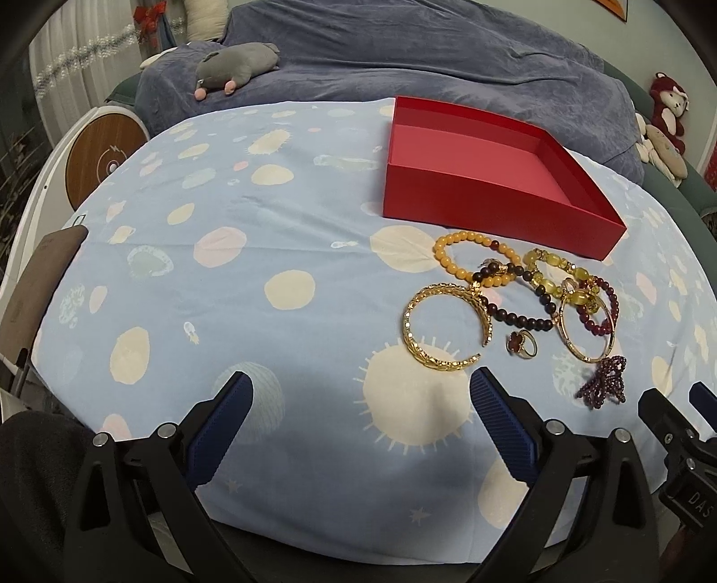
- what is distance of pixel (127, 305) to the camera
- 6.6 in.
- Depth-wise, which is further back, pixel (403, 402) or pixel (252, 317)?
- Pixel (252, 317).
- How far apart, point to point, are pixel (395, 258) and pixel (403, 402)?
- 4.0 in.
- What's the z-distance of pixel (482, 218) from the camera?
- 8.0 in.
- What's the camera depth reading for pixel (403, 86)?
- 28.6 in.
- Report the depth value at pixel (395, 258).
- 7.7 in.
